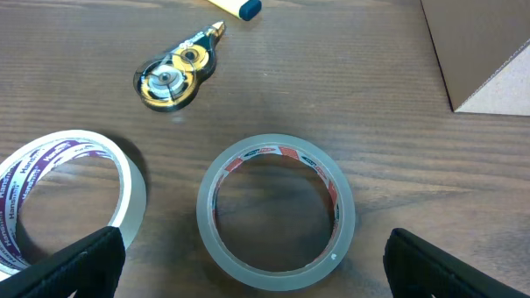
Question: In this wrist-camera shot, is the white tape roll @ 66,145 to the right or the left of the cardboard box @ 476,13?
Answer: left

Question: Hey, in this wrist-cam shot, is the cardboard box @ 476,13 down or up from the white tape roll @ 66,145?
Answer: up

